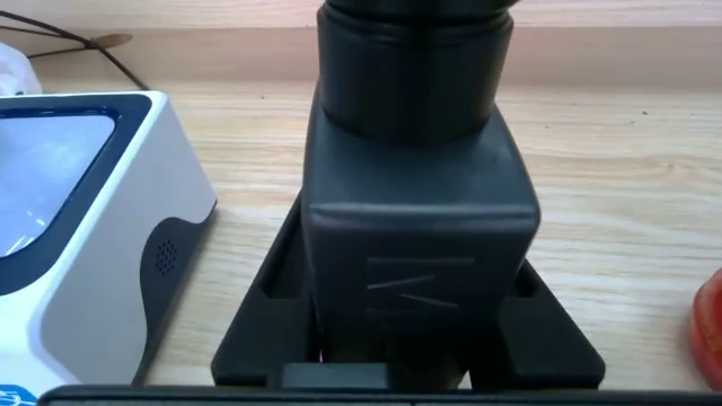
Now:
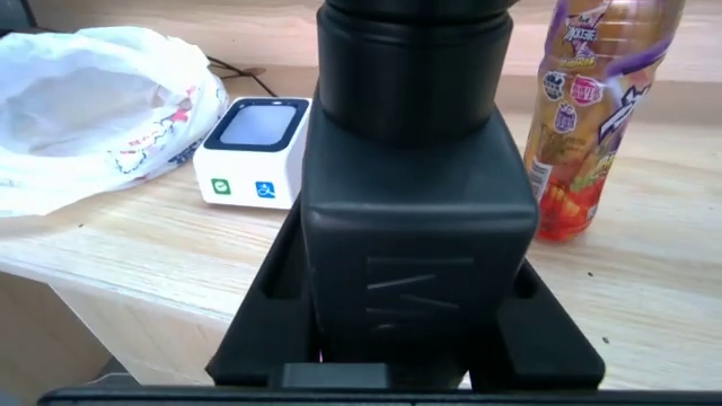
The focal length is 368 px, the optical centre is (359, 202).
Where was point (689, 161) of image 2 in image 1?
out of view
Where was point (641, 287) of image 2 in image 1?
out of view
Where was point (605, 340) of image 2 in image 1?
out of view
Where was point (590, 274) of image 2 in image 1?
out of view
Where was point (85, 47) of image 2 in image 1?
out of view
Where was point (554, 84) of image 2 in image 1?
out of view
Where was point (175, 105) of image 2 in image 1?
out of view
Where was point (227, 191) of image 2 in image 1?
out of view
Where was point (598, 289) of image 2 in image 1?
out of view
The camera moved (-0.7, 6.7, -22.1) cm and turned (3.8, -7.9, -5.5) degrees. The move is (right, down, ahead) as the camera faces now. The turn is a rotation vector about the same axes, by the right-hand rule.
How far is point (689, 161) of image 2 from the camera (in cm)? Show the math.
Match in image 1: out of view, so can't triangulate
Depth ≈ 37.1 cm
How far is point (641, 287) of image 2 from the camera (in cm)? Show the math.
Match in image 1: out of view, so can't triangulate
Depth ≈ 26.7 cm
